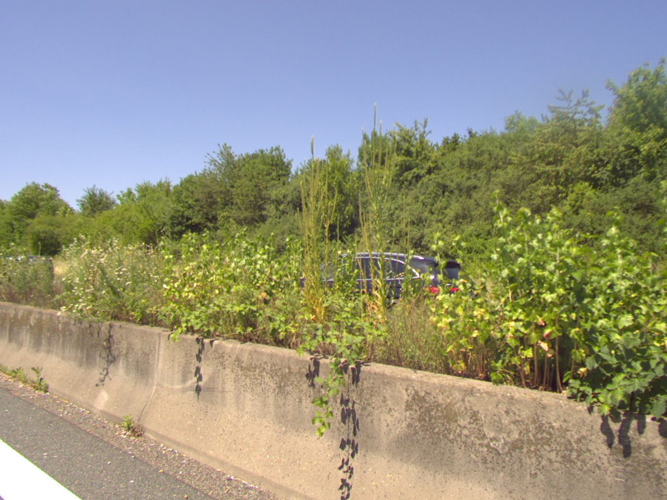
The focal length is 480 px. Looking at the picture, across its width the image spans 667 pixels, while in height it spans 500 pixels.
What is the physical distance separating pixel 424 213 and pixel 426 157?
19.2 ft

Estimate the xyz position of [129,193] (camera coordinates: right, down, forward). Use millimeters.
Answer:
(-27298, -7333, 64310)

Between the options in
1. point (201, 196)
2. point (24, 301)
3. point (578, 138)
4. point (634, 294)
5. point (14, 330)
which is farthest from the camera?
point (201, 196)

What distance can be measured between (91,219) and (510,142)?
206 ft

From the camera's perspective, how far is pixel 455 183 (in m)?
29.7

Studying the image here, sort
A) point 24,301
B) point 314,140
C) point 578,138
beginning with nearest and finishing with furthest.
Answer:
point 314,140, point 24,301, point 578,138

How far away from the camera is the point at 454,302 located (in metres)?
3.53

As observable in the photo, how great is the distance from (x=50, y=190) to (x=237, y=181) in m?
50.1

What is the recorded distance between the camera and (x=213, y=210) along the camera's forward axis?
4570 cm

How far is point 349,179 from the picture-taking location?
33.1 meters

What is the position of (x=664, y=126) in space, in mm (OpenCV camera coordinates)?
(16867, -6112, 24543)

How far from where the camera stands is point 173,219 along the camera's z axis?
4550cm

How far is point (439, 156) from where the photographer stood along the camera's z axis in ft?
112

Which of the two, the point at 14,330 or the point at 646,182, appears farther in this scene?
the point at 646,182

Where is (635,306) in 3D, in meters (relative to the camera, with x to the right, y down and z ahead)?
(1.32, 0.24, 2.12)

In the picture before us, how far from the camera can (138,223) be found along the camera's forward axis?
51414mm

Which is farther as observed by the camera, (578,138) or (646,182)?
(578,138)

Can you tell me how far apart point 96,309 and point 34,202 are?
84199mm

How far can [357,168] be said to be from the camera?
38.7 meters

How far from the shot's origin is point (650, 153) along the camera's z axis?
23.1 meters

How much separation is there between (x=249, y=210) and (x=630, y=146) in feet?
96.5

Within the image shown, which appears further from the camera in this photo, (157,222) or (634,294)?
(157,222)

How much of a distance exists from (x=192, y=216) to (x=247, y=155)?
24.9 feet
